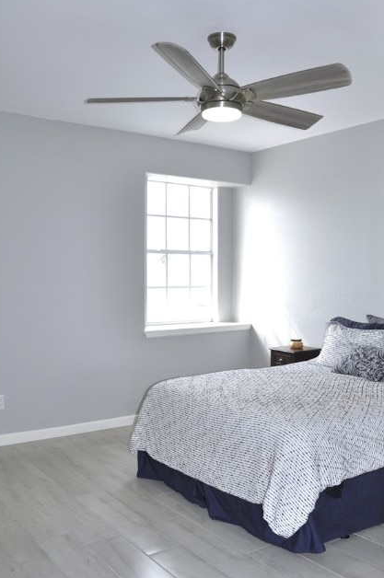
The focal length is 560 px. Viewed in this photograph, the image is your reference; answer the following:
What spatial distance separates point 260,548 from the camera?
288cm

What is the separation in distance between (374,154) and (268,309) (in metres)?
1.93

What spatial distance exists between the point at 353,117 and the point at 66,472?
357cm

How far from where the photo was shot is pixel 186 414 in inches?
138

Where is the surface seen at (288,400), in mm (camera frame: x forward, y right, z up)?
(3372, 586, -678)

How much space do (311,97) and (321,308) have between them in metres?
2.02

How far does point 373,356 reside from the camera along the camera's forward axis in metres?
3.99

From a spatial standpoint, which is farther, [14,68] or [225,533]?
[14,68]

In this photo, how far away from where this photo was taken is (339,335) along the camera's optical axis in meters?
4.51

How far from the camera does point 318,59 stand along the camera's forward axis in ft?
11.2

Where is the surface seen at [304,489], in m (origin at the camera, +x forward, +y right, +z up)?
(2.68, 0.54, -0.97)

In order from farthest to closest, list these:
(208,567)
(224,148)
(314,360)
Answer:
(224,148)
(314,360)
(208,567)

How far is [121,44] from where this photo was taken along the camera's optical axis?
3229mm

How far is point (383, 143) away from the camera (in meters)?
4.69

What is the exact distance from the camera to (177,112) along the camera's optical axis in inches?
178

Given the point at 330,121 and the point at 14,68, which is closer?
the point at 14,68

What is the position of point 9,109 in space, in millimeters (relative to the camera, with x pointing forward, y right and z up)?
(4552, -1456, 1431)

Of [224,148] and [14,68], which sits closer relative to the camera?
[14,68]

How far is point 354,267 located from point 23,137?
304 centimetres

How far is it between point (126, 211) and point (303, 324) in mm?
2030

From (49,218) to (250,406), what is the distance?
2569 millimetres

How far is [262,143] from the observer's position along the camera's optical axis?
560cm

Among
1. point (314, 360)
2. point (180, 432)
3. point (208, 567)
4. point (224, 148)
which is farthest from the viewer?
point (224, 148)
